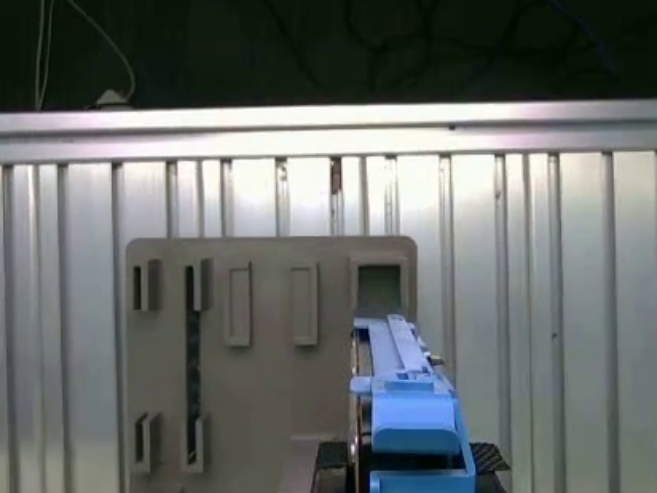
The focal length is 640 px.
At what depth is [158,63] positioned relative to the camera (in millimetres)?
1308

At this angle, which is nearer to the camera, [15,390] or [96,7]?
[15,390]

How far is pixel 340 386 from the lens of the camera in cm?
45.5

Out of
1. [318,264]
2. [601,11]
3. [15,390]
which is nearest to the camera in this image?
[318,264]

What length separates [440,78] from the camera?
1.29 m

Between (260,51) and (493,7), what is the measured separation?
1.602ft

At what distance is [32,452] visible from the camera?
0.48 metres

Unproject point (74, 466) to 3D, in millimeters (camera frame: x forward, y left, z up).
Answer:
(478, 187, -162)

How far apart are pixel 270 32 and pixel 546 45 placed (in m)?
0.57

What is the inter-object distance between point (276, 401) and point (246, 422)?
2.6 cm

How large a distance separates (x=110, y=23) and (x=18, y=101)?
251 millimetres

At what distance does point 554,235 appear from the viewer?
0.46m

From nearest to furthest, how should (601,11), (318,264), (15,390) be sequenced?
1. (318,264)
2. (15,390)
3. (601,11)

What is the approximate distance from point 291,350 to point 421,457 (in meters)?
0.33

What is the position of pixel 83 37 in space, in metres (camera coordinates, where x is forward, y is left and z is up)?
(1.314, 0.504, 0.431)

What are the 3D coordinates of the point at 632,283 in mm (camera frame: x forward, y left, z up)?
(456, -224, -27)

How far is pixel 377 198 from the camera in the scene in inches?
18.17

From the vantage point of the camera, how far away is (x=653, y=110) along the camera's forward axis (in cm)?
44.8

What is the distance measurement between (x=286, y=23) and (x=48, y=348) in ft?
3.22

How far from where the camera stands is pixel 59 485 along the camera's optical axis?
476 mm

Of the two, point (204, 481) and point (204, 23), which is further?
point (204, 23)

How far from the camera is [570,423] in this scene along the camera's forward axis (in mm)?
460

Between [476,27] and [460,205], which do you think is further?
[476,27]
